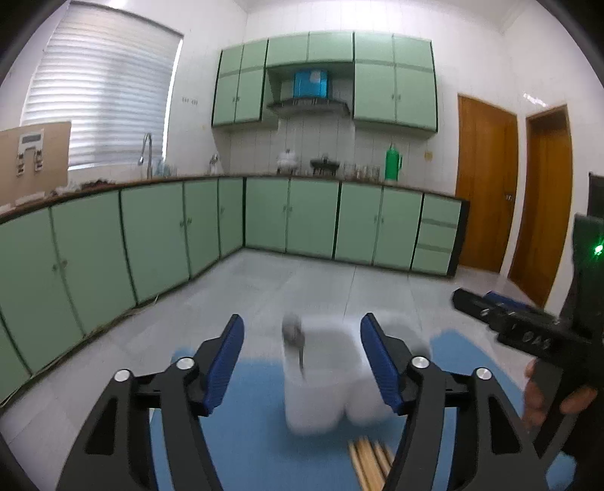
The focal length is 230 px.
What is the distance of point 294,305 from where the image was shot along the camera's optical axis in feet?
4.706

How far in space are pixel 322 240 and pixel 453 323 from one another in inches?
52.66

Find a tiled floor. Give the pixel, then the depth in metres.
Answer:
[302,280], 1.795 metres

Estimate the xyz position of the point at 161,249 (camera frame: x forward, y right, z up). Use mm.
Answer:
(1273, -891, 49)

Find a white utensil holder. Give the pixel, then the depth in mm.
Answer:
(321, 400), 181 mm

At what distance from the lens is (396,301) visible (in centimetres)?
151.8

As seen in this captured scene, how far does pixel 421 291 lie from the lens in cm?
168.3

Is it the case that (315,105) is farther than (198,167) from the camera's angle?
No

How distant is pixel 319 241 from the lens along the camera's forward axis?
7.014 feet

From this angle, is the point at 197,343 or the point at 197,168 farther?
the point at 197,168

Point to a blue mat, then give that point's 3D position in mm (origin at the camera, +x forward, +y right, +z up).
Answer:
(245, 434), at (208, -66, -210)

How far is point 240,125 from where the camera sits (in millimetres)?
2215

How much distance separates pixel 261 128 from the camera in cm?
234.3

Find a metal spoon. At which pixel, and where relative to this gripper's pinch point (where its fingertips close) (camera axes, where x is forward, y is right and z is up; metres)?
(295, 342), offset (0.085, -0.006, -0.049)

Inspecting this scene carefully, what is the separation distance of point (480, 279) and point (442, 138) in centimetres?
155.3

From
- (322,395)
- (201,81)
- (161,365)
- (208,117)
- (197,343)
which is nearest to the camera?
(322,395)

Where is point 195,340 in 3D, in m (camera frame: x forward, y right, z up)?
(1.030, -0.540, -0.421)

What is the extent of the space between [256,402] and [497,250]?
119.62 inches

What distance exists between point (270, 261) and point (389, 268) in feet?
3.618

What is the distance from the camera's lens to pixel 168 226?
1303mm

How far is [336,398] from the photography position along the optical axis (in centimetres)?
18.4
